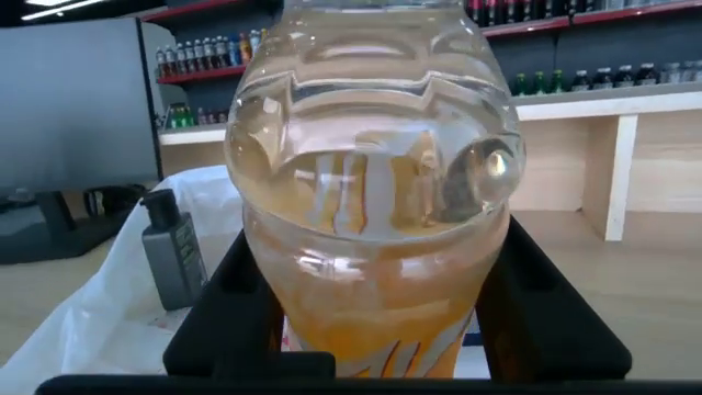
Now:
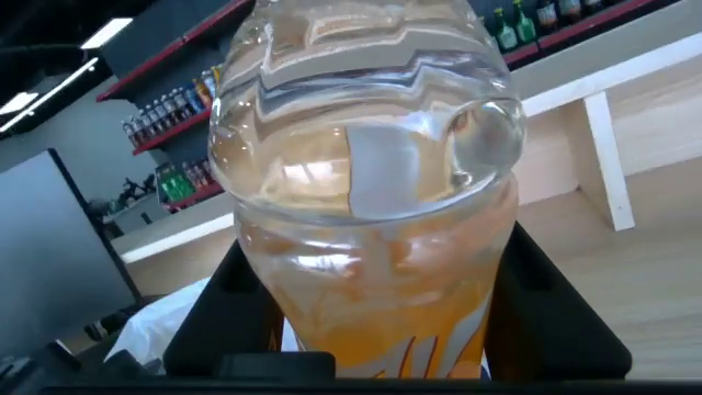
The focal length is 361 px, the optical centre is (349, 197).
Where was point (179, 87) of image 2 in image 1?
[224, 36]
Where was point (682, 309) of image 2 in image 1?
[650, 294]
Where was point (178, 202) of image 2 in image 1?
hidden
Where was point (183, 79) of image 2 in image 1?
[231, 30]
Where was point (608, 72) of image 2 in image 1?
[645, 101]
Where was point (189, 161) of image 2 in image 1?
[206, 109]
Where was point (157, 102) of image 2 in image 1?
[198, 42]
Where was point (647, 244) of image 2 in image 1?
[631, 252]
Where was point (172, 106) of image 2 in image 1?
[211, 51]
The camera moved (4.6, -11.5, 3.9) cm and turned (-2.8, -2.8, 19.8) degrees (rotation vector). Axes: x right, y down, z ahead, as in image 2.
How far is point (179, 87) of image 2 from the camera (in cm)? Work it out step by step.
In image 1: (224, 36)
Lens distortion: small
With the camera's turn undone = (224, 36) rotated by (2.8, 2.8, -19.8) degrees = (191, 68)
Disparity in y = 68 - 87 = -19 px
Pixels from centre = 68 - 197 = -129 px
Depth = (focal length * move down - pixels from centre * move ahead) / disparity = (361 * (-11.5) - (-129) * 3.9) / (-19) = (-4151.5 - (-503.1)) / (-19) = -3648.4 / (-19) = 192.0 cm
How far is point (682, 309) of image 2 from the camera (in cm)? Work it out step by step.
In image 1: (650, 294)
Lens distortion: small
With the camera's turn undone = (650, 294) rotated by (2.8, 2.8, -19.8) degrees = (692, 165)
Disparity in y = 165 - 309 = -144 px
Pixels from centre = 165 - 197 = -32 px
Depth = (focal length * move down - pixels from centre * move ahead) / disparity = (361 * (-11.5) - (-32) * 3.9) / (-144) = (-4151.5 - (-124.8)) / (-144) = -4026.7 / (-144) = 28.0 cm
